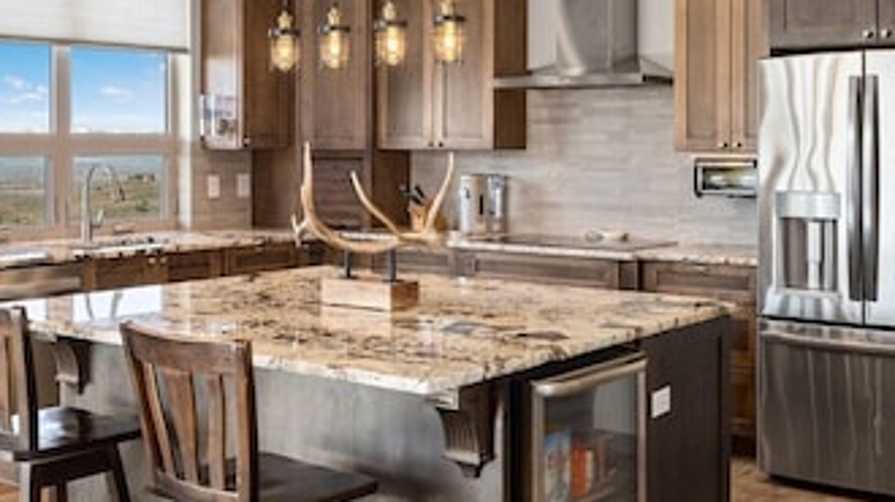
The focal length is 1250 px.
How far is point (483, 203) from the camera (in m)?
6.97
